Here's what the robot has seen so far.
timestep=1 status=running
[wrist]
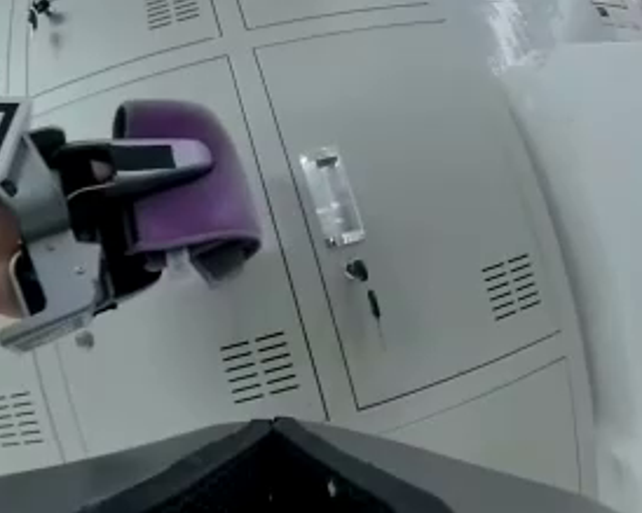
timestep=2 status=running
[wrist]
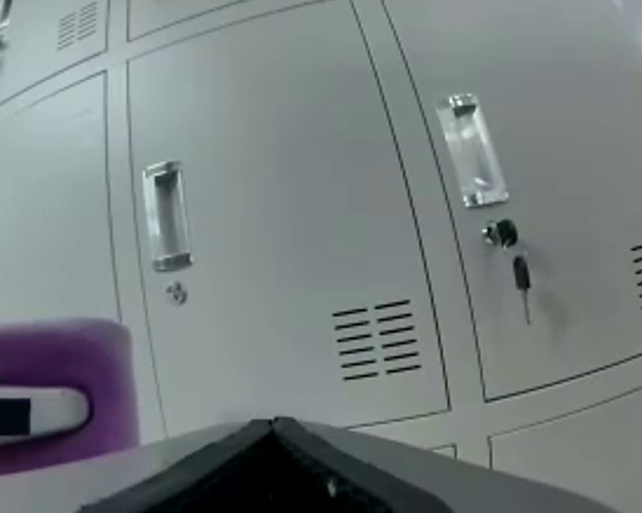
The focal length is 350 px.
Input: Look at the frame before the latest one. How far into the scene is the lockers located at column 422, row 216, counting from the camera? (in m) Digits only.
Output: 0.374
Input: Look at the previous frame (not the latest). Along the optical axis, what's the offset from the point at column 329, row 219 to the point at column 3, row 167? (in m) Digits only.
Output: -0.220
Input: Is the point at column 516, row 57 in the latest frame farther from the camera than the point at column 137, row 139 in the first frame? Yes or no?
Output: yes
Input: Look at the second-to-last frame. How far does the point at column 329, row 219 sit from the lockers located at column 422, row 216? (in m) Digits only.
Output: 0.101
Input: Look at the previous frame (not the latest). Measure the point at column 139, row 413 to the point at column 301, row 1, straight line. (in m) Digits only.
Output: 0.516
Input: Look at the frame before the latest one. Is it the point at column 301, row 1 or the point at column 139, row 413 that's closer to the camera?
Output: point at column 139, row 413
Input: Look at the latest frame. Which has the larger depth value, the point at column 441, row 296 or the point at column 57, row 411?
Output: point at column 441, row 296
